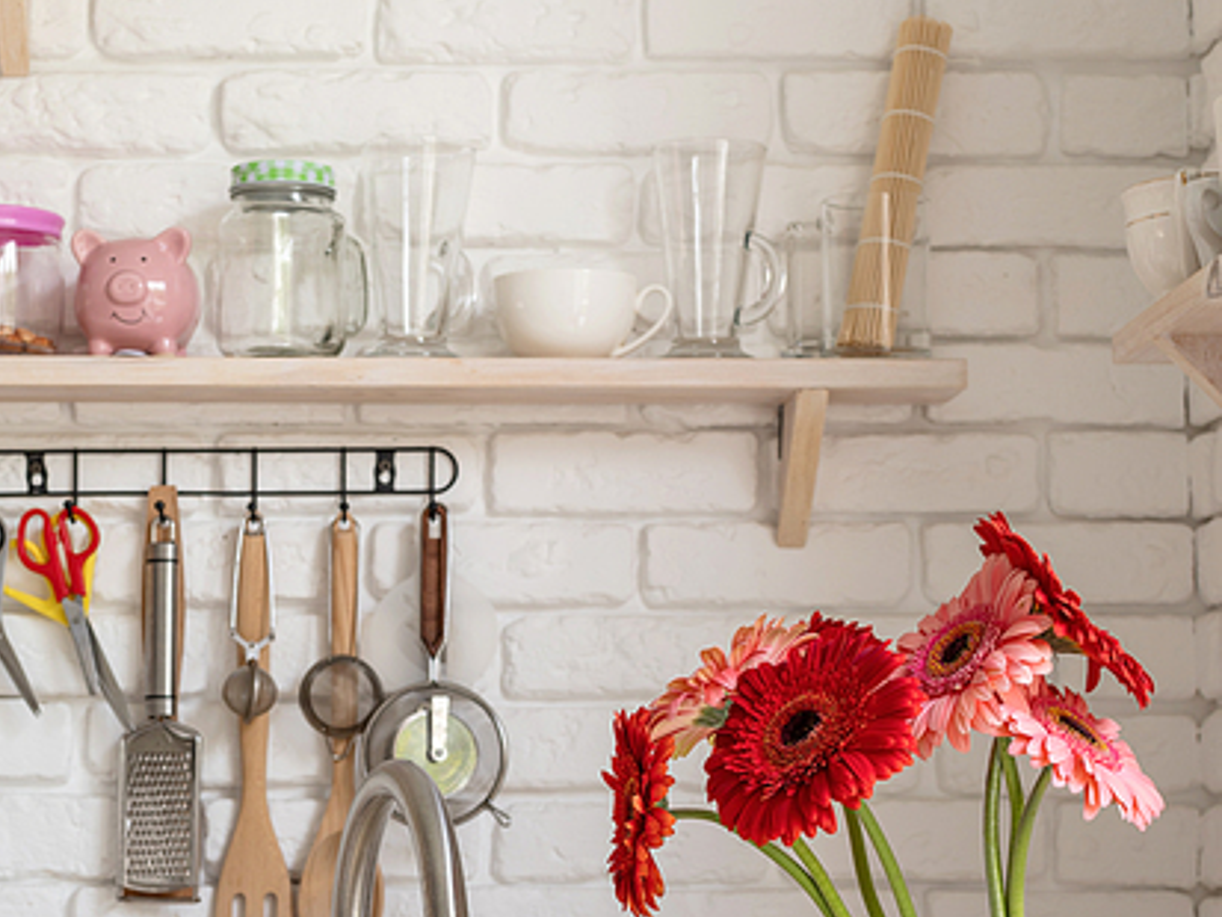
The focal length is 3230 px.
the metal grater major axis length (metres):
0.26
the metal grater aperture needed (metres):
0.05
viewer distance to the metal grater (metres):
2.11
